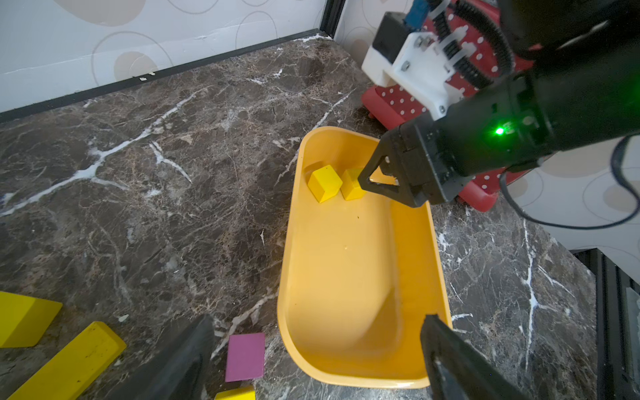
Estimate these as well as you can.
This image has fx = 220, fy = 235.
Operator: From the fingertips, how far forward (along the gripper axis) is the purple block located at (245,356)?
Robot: ~0.047 metres
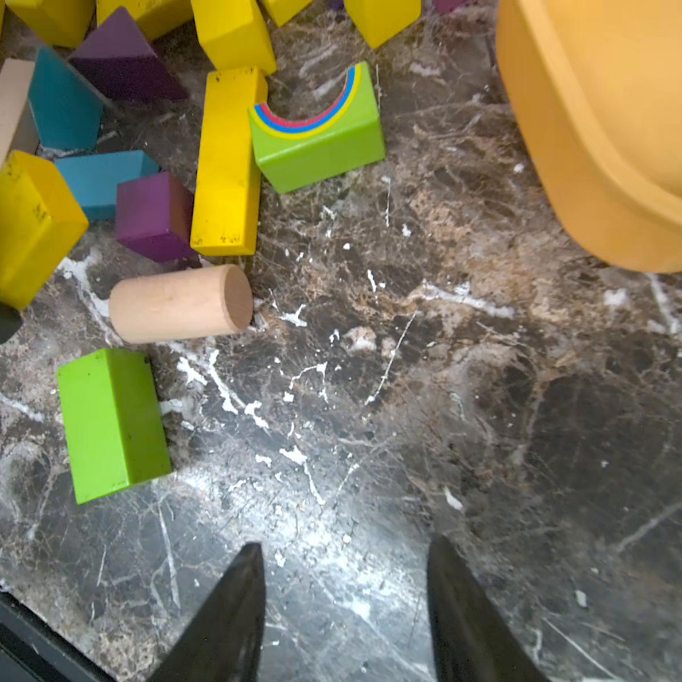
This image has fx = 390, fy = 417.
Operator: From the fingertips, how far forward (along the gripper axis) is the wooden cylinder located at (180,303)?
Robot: ~0.098 metres
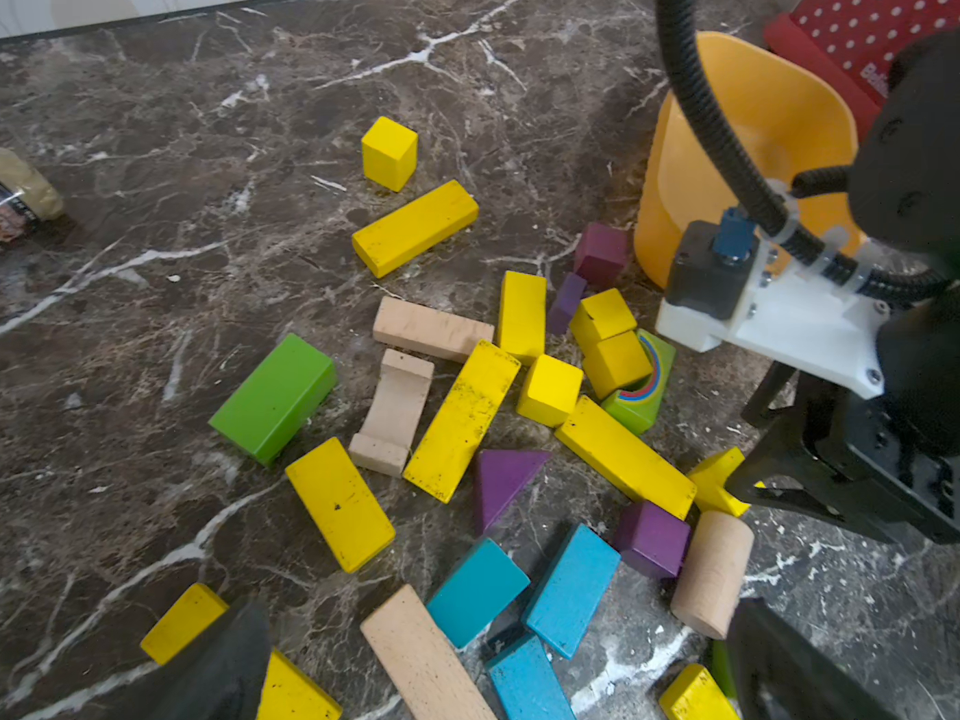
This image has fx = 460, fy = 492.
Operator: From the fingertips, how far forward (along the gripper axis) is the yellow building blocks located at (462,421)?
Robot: ~0.162 metres
